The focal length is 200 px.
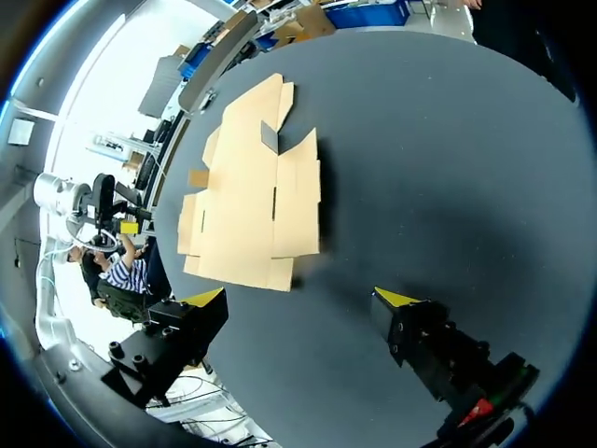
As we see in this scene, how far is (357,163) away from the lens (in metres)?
0.193

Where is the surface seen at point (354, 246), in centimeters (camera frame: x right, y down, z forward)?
(5.1, 2.1, 17.9)

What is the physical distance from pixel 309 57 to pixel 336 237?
0.353m

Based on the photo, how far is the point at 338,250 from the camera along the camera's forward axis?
0.188 metres

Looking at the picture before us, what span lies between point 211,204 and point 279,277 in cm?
21.8

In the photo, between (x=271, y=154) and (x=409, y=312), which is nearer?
(x=409, y=312)

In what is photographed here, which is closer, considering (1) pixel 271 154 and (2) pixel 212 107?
(1) pixel 271 154

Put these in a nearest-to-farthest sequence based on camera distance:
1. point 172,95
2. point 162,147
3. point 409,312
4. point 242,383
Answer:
point 409,312 → point 242,383 → point 162,147 → point 172,95

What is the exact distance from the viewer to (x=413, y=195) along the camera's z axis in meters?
0.154

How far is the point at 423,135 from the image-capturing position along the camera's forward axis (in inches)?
6.06

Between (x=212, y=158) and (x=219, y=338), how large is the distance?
361mm

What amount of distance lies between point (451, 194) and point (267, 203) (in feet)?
0.705

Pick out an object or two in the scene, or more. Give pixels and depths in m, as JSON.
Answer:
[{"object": "box", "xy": [253, 200], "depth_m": 0.276}]

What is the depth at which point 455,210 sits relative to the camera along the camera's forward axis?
12.9cm

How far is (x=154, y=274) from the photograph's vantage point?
126.9 centimetres

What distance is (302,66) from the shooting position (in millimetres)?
285

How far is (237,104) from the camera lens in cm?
38.8

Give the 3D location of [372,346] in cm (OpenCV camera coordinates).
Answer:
(6.6, 11.3, 14.7)
